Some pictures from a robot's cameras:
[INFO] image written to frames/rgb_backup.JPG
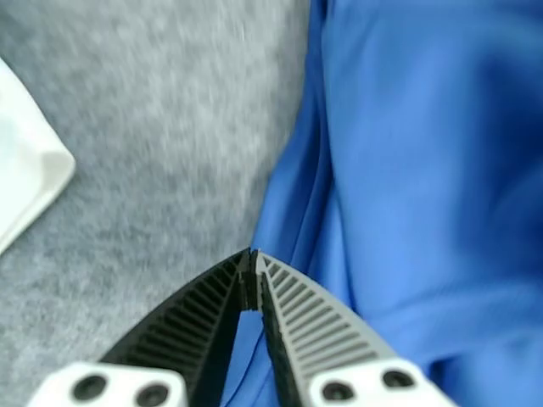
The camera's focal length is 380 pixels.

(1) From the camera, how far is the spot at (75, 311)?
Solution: 13.3 cm
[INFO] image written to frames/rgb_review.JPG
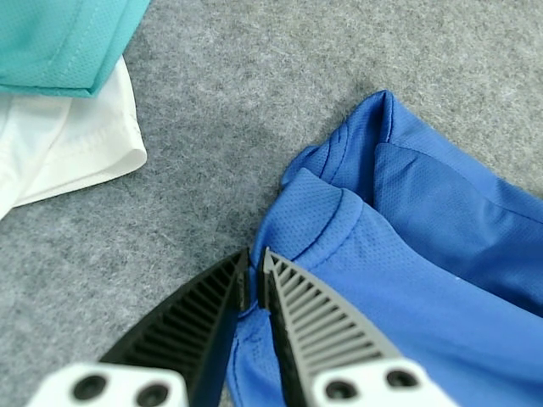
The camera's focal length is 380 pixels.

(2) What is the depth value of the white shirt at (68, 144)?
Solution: 14.4 cm
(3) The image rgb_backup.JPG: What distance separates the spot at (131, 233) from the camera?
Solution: 13.3 cm
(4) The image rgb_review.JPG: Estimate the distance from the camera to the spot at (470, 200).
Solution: 17.5 cm
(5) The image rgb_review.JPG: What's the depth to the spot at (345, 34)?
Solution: 18.8 cm
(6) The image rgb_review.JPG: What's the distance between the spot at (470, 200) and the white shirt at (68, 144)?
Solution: 17.0 cm
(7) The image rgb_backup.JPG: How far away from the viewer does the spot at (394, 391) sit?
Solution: 7.2 cm
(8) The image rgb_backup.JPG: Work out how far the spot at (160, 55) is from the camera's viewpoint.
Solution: 13.0 cm
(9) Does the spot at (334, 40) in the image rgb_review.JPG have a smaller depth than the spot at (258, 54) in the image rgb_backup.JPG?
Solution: no
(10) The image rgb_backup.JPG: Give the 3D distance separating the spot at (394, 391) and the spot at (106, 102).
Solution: 11.8 cm
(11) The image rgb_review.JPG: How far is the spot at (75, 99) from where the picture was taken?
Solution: 14.5 cm
